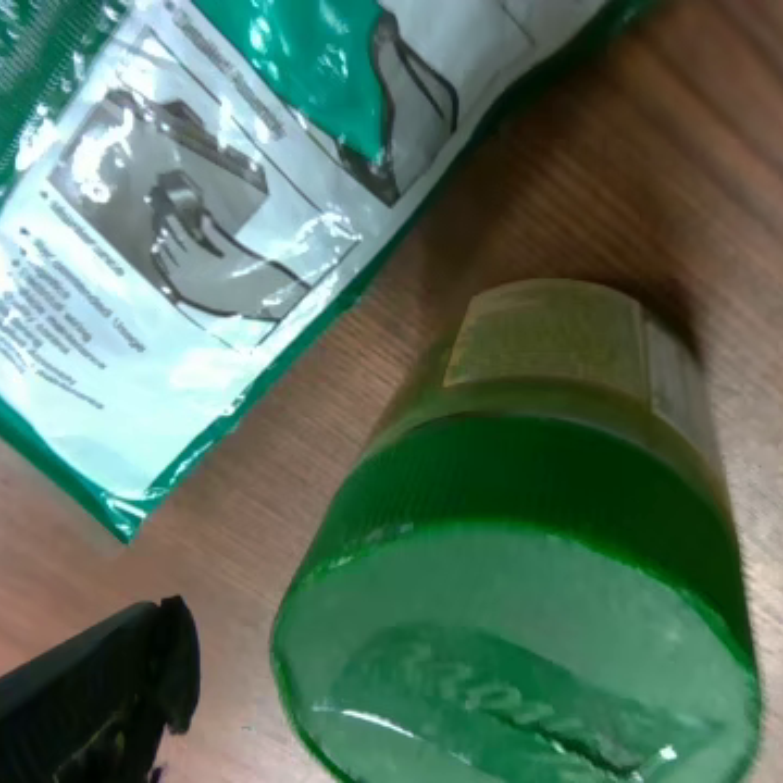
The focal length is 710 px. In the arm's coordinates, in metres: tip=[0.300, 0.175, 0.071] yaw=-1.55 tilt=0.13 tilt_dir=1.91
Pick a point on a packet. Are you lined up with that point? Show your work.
Packet: pixel (120, 177)
Going straight down, the gripper lands at: (492, 648)
Gap right in the image ≈ -0.080 m
Gap up in the image ≈ 0.050 m
Image right, in the arm's axes = (cos(yaw), sin(yaw)) = (cos(-1.55), sin(-1.55)) = (0.021, -1.000)
Image up, in the arm's axes = (-sin(yaw), cos(yaw)) = (1.000, 0.021)
Move = gap right × image right + gap up × image up = -0.080 × (0.021, -1.000) + 0.050 × (1.000, 0.021) = (0.048, 0.081) m
Goal = tip + move = (0.300, 0.175) + (0.048, 0.081) = (0.348, 0.256) m
Length of the move = √(0.048² + 0.081²) = 0.094 m
Lined up (within 0.02 m)? 0.094 ≥ 0.02, so no
